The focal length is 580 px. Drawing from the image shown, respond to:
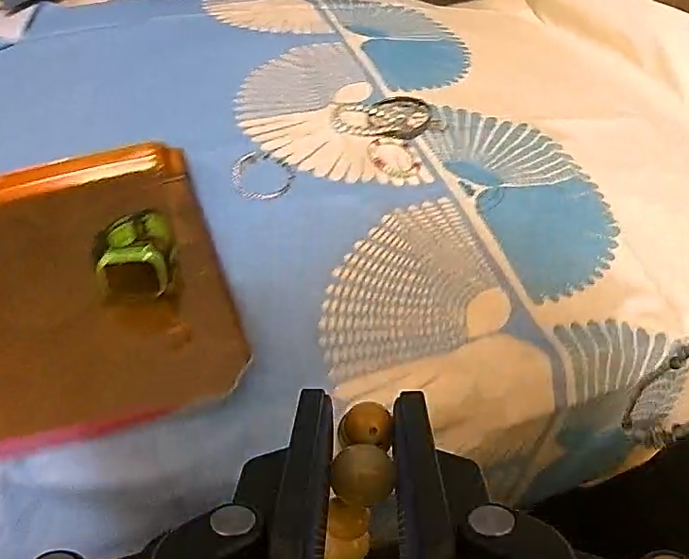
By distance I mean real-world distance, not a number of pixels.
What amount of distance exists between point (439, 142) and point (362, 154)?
0.081 meters

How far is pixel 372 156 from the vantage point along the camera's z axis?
0.506 metres

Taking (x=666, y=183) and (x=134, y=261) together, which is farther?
(x=666, y=183)

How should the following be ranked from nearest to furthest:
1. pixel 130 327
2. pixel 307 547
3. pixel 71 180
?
pixel 307 547, pixel 130 327, pixel 71 180

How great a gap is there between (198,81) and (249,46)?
0.098 meters

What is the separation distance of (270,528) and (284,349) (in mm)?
279

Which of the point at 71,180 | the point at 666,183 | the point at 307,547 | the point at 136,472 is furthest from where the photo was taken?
the point at 666,183

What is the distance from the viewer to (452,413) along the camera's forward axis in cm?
35.3

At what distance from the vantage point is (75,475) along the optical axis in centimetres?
28.9

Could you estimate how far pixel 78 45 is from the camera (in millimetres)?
601

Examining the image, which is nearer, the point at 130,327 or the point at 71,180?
the point at 130,327

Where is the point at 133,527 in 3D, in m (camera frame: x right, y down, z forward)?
(-0.129, 0.152, 0.317)

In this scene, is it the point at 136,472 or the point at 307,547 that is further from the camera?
the point at 136,472

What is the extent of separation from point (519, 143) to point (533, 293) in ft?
0.666

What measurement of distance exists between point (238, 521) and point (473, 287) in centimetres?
35.0

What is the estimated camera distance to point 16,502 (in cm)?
28.0

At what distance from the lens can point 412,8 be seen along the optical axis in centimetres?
75.8

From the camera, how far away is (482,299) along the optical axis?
407 millimetres

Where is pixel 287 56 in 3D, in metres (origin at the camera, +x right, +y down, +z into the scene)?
(-0.065, -0.251, 0.620)

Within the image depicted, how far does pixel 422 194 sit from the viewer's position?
0.479m

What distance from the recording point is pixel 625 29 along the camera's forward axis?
27.56 inches

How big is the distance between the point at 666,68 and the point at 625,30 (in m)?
0.081

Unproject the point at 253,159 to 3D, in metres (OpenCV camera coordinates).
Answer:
(-0.078, -0.103, 0.487)
